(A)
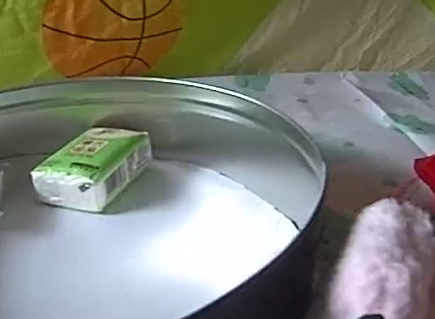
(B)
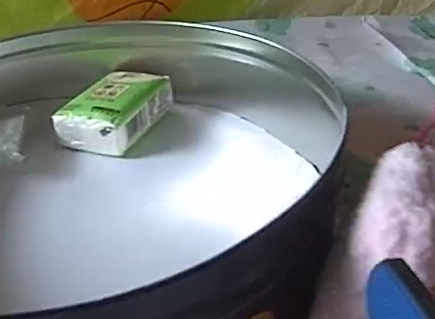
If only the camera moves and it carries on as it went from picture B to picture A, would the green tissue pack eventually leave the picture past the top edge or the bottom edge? the bottom edge
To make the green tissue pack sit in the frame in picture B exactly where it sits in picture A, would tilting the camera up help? yes
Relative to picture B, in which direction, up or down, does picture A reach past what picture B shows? up
